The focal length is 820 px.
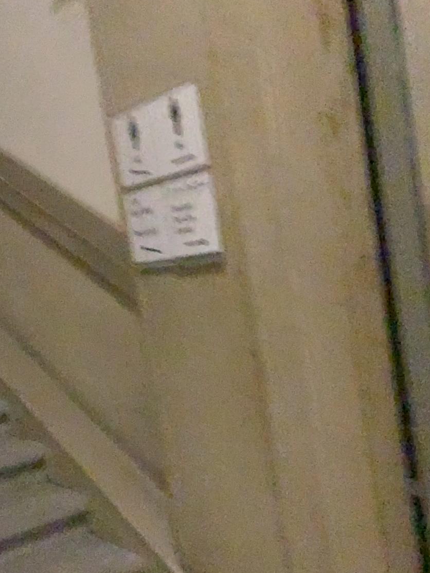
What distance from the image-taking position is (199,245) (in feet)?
6.94

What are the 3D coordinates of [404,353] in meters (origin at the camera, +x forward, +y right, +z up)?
(1.57, 0.36, -0.13)

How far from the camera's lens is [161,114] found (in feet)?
7.02

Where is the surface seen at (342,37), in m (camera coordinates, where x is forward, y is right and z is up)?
(1.58, 0.24, 0.47)

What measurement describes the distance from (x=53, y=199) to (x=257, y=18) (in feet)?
4.17

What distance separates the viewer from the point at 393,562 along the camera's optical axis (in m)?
1.94

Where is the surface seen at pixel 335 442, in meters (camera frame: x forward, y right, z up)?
(2.07, 0.30, -0.40)

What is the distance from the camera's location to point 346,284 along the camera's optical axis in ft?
6.50

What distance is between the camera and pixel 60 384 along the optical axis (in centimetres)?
327

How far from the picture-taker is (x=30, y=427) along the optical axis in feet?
10.4

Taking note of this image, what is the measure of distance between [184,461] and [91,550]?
26.2 inches

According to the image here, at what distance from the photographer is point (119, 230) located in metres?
2.49

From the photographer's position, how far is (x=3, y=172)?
10.8 ft

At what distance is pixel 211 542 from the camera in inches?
90.6

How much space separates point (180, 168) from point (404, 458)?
0.94 m

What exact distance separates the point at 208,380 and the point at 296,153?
0.63 meters
